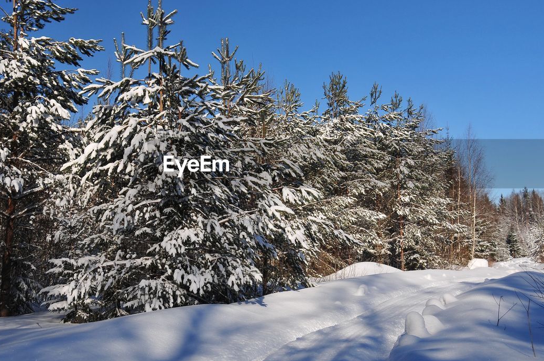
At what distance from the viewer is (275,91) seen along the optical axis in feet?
54.9

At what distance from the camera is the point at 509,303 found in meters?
6.99

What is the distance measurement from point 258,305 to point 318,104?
1436 centimetres

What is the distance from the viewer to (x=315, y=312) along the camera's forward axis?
7049 mm

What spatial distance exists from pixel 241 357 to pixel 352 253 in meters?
18.6

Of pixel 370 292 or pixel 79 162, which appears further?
pixel 370 292

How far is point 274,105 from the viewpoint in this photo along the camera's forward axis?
1436cm

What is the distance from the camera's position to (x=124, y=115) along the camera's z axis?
813 cm

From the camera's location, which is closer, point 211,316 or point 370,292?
point 211,316

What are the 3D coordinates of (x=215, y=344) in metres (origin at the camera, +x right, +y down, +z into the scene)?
(-0.74, 2.13, 4.74)

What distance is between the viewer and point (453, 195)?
3379 centimetres

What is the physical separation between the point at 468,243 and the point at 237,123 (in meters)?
27.8

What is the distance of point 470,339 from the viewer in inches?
182

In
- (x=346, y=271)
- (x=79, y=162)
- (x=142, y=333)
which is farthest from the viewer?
(x=346, y=271)

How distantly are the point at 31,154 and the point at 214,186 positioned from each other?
20.4ft

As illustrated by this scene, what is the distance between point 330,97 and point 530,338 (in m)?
16.6

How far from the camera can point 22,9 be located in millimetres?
9292

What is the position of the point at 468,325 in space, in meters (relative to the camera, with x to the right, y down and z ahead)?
(2.84, 2.10, 5.55)

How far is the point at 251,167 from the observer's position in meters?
9.77

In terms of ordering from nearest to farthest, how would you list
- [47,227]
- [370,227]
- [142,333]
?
[142,333] < [47,227] < [370,227]

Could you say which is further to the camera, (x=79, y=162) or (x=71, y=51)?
(x=71, y=51)

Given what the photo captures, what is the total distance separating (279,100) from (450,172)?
2304cm

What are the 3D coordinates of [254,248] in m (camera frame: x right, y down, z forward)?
(-0.44, 1.65, 8.85)
